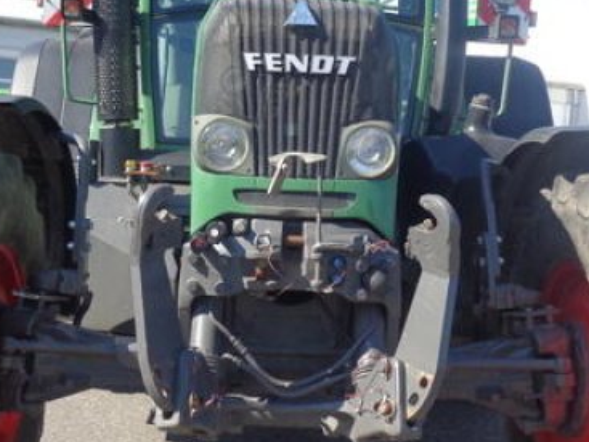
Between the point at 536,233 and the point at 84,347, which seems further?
the point at 536,233

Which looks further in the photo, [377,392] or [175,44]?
[175,44]

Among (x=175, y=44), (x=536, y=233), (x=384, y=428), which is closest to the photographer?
(x=384, y=428)

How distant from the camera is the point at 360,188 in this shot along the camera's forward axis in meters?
3.44

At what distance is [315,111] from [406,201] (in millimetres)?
729

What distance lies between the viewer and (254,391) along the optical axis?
3373 millimetres

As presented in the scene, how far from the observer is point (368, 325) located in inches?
130

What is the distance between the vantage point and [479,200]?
156 inches

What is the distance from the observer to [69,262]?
403cm

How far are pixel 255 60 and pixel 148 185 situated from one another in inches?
35.3

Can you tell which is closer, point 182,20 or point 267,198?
point 267,198

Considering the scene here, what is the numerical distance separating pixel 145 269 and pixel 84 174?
30.9 inches

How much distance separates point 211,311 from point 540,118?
4.02 meters

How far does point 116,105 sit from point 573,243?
6.55 ft

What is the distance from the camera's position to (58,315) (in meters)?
3.80

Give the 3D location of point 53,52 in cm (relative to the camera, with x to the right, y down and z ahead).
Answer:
(-146, -102, 640)

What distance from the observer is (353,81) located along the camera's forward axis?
3494 mm

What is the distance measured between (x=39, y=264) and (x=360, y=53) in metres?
1.37

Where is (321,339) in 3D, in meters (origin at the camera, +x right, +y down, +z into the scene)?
(0.09, 0.39, 3.50)

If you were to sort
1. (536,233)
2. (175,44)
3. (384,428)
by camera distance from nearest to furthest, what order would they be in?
1. (384,428)
2. (536,233)
3. (175,44)

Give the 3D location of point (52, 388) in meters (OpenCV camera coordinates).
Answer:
(-0.77, 0.53, 3.33)

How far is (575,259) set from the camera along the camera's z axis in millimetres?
3523

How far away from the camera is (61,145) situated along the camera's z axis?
4.01 metres
